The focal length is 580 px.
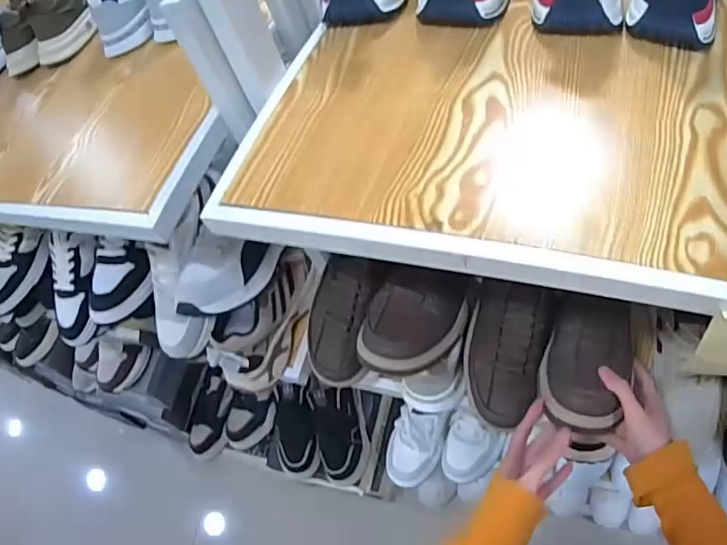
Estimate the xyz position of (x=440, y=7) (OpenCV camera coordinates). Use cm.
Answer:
(7.0, -27.2, 53.8)

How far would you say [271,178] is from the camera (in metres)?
0.510

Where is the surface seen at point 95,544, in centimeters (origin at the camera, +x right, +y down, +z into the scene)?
(-139.7, 130.5, 241.3)

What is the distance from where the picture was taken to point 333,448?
1092 millimetres

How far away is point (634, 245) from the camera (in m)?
0.383

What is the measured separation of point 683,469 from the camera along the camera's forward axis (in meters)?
0.438

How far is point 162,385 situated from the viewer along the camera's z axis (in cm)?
115.1

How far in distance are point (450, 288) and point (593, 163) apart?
0.878 ft

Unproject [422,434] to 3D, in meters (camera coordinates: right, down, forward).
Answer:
(0.102, 0.288, 0.990)

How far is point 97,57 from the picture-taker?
760 millimetres

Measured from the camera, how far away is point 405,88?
1.725ft

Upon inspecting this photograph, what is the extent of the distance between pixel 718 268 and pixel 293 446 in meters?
0.929

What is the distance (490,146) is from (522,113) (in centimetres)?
4.9

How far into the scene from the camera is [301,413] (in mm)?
1107

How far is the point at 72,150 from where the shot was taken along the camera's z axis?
638 millimetres
